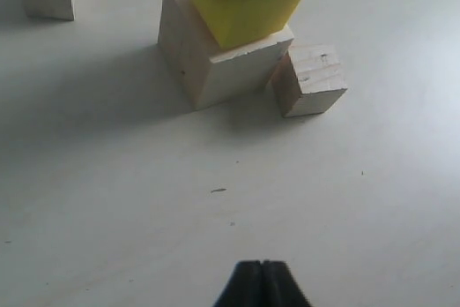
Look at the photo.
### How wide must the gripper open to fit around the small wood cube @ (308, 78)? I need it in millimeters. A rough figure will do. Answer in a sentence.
In reality, the small wood cube @ (308, 78) is 67 mm wide.

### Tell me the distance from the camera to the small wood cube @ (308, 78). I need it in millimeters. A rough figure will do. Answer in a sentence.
Measured from the camera, the small wood cube @ (308, 78) is 391 mm away.

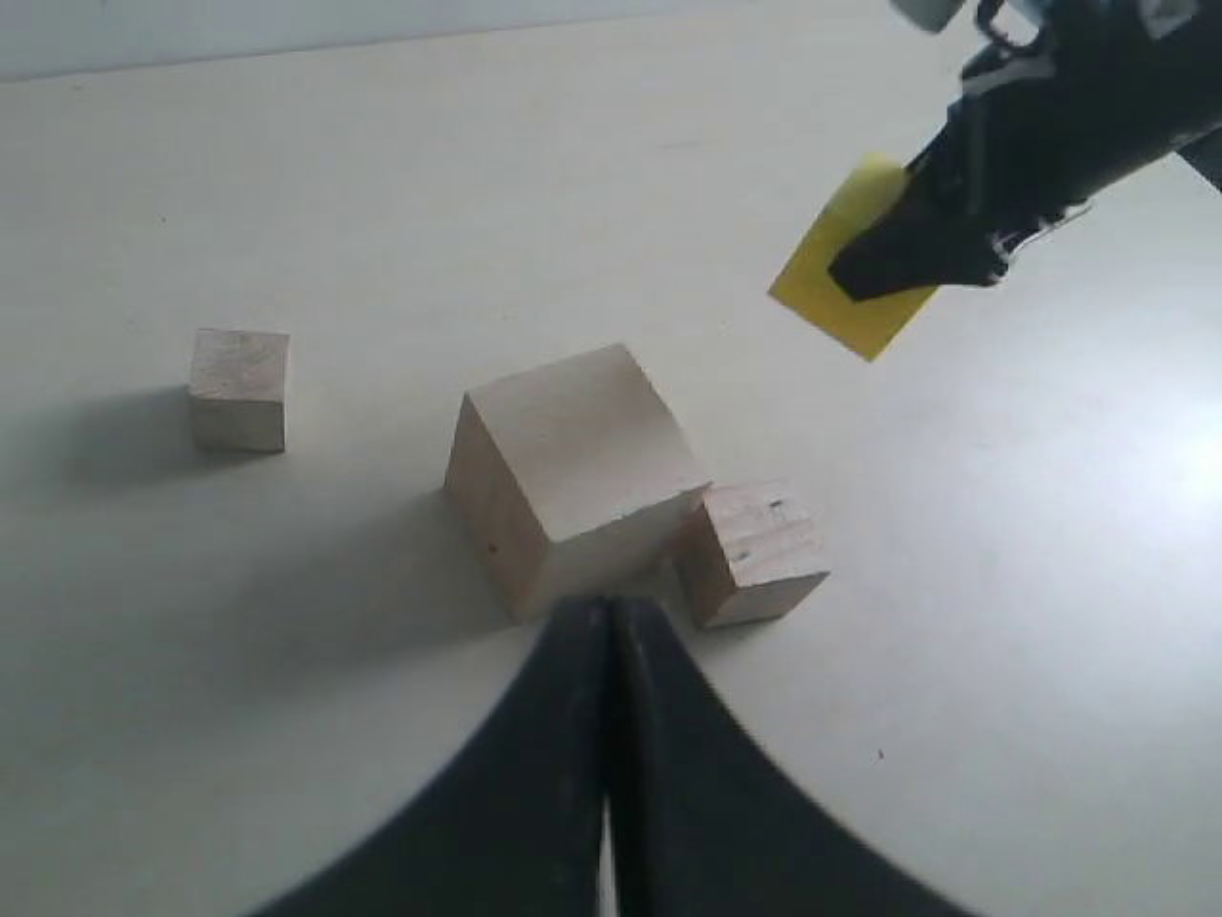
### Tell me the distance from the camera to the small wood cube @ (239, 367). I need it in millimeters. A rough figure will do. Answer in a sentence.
Measured from the camera, the small wood cube @ (239, 367) is 413 mm away.

